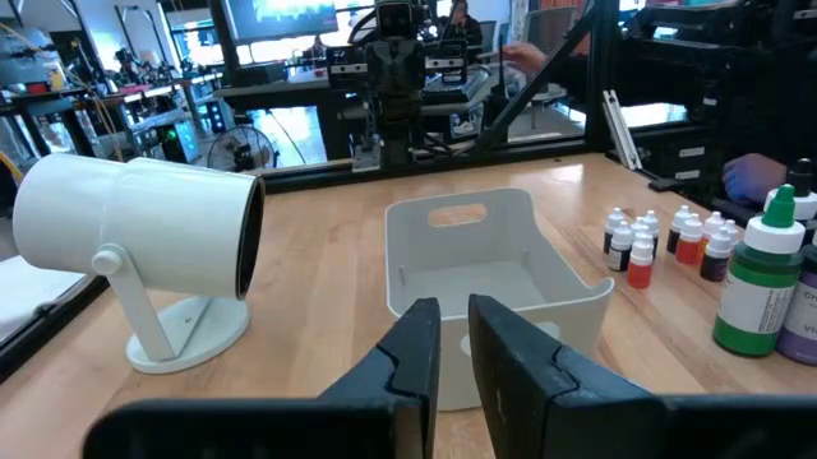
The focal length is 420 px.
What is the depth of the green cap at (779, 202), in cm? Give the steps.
Real size ≈ 2.4 cm
Endpoints: (777, 227), (781, 187)
Size in the image = √((781 - 777)² + (227 - 187)²) = 40 px
Depth = focal length · real size / size in the image = 420 · 2.4 / 40 = 25.2 cm
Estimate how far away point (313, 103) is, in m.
1.171
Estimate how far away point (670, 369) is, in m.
0.283
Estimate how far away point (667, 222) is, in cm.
47.4
